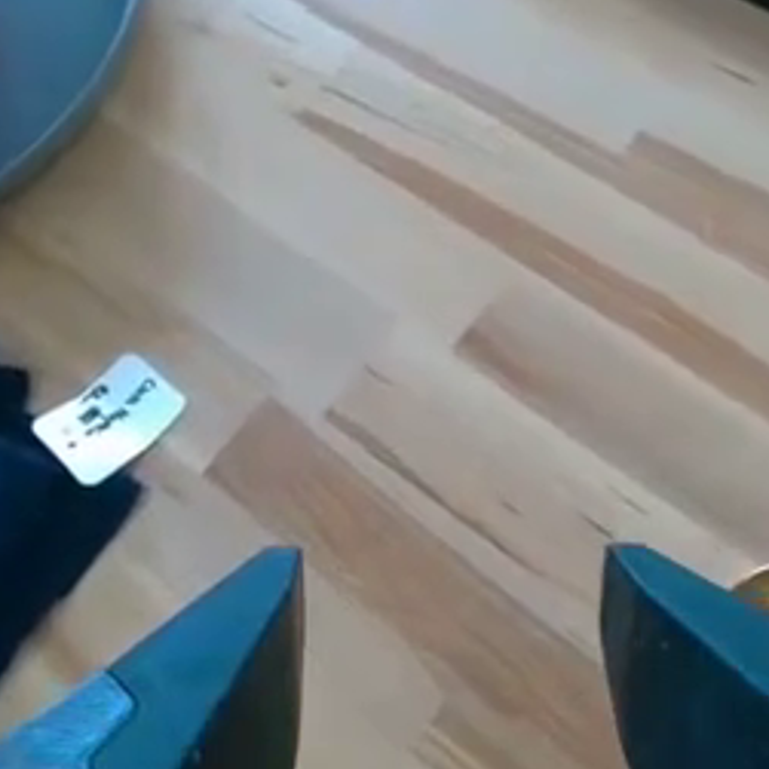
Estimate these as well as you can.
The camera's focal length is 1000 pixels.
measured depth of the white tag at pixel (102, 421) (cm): 37.7
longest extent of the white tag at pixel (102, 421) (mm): 50
